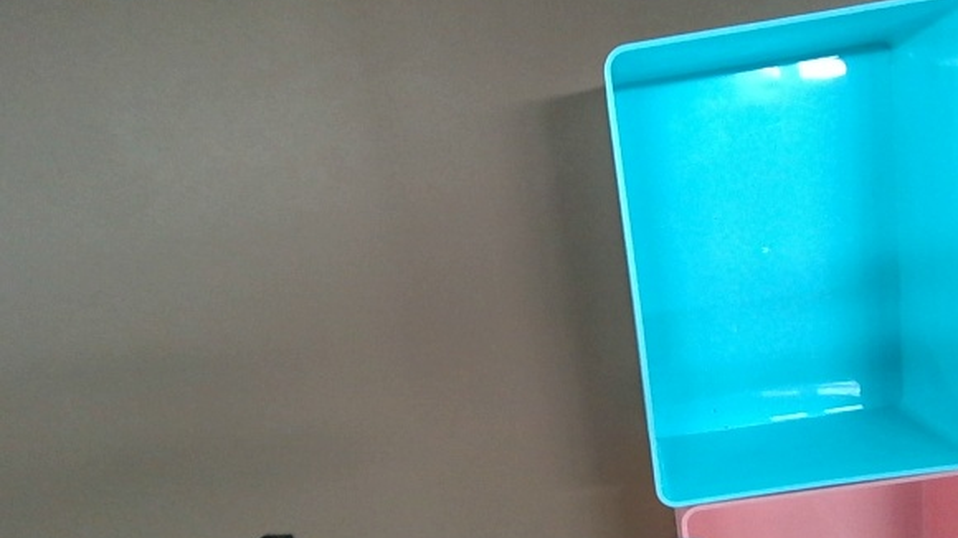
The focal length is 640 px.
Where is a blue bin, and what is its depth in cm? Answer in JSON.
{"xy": [805, 157], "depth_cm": 50.1}
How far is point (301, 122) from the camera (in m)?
0.502
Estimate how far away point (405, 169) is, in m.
0.508
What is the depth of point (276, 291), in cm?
53.3
